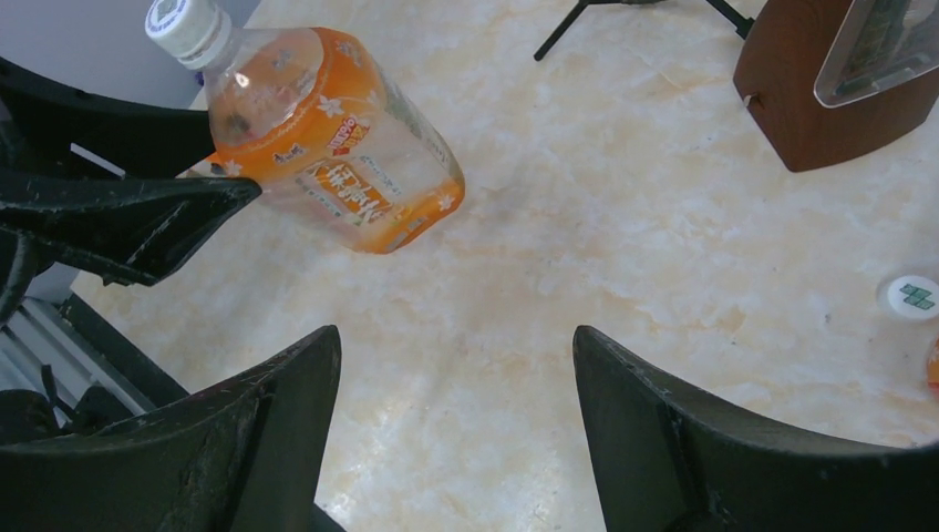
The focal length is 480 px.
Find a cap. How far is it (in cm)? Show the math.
Location: (908, 298)
Edges: (908, 275), (908, 319)
Apparent size = 319 - 275 = 44 px
Physical size ≈ 2.8 cm
Distance from the camera = focal length × physical size / apparent size = 480 × 2.8 / 44 = 30.5 cm
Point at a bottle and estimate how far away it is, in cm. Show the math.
Location: (321, 132)
Edges: (226, 174), (366, 52)
Apparent size = √((366 - 226)² + (174 - 52)²) = 186 px
Physical size ≈ 9.9 cm
Distance from the camera = focal length × physical size / apparent size = 480 × 9.9 / 186 = 25.5 cm
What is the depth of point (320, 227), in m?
0.312
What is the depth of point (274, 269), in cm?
48.6
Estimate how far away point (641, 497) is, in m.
0.092
